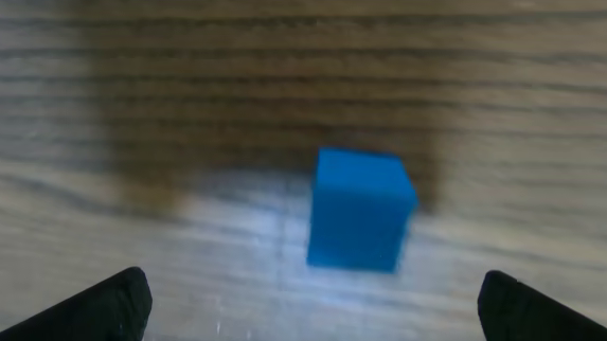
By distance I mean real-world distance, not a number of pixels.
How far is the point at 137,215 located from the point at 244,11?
3.12 inches

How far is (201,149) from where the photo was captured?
0.114 metres

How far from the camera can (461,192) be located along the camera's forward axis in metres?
0.113

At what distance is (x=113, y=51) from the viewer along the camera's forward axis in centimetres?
10.4

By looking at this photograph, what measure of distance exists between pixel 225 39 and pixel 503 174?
0.312 feet

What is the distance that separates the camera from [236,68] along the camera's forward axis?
0.337 ft

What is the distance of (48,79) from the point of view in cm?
11.0

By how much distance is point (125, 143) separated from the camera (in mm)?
116

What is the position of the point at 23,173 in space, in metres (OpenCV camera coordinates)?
(-0.097, 0.001, 0.122)

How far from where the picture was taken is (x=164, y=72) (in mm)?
105

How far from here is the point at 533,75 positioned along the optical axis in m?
0.100

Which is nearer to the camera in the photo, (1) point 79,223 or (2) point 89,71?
(2) point 89,71

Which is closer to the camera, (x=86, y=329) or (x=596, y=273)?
(x=86, y=329)

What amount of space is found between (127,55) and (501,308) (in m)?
0.124

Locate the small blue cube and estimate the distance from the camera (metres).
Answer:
(357, 211), 0.089 metres

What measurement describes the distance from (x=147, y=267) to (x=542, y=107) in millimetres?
147

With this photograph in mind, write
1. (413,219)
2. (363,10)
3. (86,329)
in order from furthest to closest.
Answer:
1. (413,219)
2. (363,10)
3. (86,329)

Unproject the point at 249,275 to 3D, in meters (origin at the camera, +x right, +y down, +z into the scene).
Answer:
(-0.020, 0.040, 0.132)
